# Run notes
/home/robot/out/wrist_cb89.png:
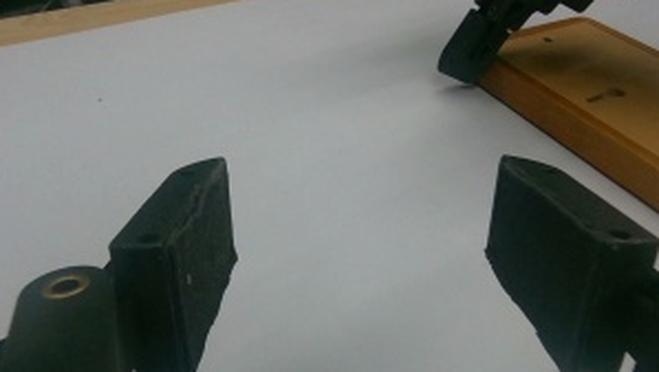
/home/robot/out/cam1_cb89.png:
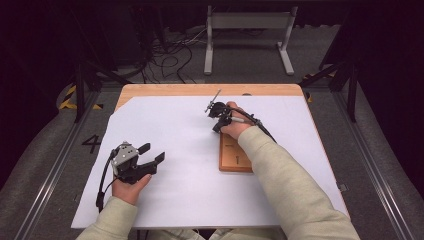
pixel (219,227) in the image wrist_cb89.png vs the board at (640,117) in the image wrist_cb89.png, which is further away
the board at (640,117) in the image wrist_cb89.png
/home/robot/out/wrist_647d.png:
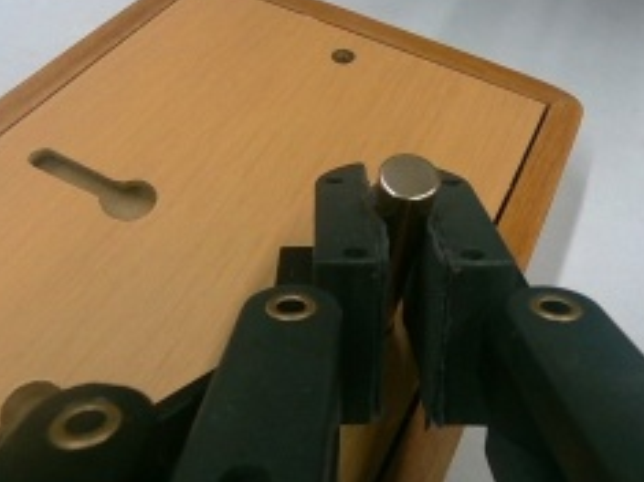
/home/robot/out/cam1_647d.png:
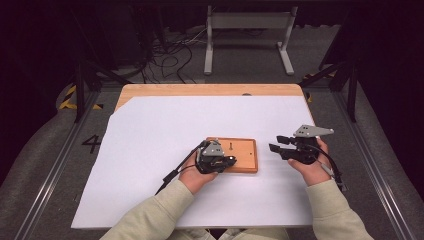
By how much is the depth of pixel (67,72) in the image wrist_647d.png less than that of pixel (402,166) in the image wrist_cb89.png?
103mm
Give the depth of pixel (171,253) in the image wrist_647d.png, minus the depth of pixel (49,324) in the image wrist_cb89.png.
57mm
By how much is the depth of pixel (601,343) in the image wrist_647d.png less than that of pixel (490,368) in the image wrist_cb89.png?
105mm
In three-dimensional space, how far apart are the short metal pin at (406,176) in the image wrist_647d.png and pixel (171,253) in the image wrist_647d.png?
about 53mm
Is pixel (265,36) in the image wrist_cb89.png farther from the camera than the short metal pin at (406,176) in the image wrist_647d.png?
yes
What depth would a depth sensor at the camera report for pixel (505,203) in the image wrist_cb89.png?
about 101mm
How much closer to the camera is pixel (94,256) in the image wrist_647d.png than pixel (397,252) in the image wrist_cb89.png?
90mm
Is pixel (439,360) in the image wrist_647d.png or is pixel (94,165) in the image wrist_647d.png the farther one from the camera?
pixel (94,165) in the image wrist_647d.png
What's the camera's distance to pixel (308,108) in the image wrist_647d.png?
about 148mm
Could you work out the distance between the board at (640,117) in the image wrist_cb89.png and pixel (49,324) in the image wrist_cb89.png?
about 297mm
